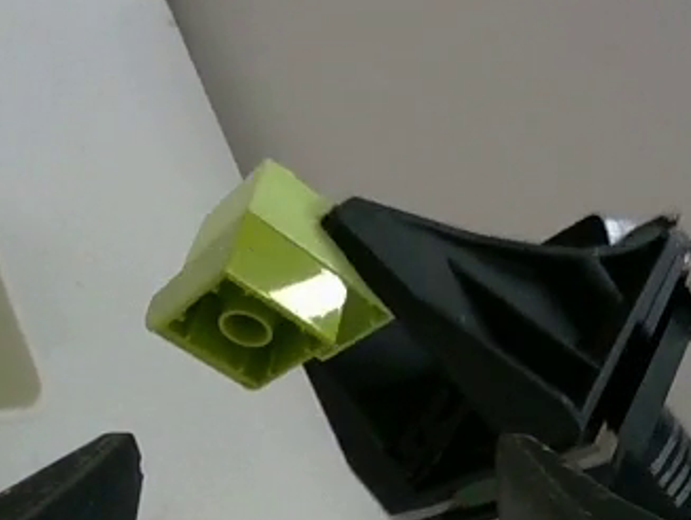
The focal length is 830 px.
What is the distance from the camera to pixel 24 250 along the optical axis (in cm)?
44.2

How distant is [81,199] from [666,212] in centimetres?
44.4

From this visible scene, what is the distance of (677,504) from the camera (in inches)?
9.28

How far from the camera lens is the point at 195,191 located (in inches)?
25.84

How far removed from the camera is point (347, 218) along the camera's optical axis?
0.208 m

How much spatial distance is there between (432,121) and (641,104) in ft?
0.574

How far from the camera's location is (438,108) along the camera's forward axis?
743 mm

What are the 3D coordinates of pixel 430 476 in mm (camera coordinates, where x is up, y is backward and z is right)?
(-65, -241, 25)

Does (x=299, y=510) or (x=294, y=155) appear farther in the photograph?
(x=294, y=155)

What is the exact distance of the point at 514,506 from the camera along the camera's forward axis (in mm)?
128

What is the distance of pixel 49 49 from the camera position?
1.879 feet

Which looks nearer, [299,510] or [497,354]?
[497,354]

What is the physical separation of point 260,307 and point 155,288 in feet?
1.169

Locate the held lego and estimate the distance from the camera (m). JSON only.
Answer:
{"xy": [265, 275], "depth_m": 0.188}

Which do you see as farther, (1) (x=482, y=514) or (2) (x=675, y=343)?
(2) (x=675, y=343)

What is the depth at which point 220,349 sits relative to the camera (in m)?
0.201

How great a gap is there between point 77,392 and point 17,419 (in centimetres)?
12.5

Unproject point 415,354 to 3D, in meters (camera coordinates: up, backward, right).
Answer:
(-0.029, -0.256, 0.022)
